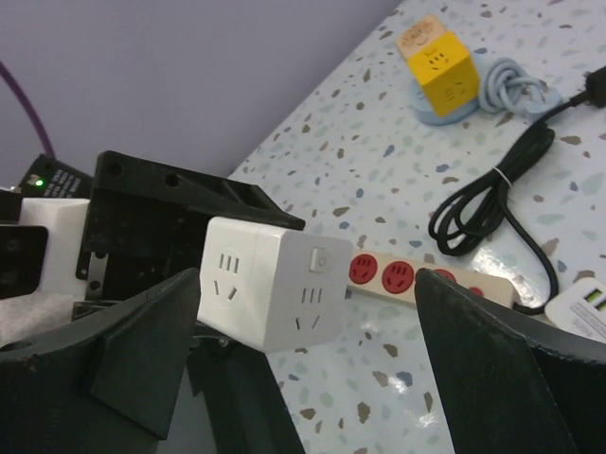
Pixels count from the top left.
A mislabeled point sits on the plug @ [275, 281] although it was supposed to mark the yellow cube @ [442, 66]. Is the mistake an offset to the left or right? left
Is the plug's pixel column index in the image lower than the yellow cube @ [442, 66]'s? yes
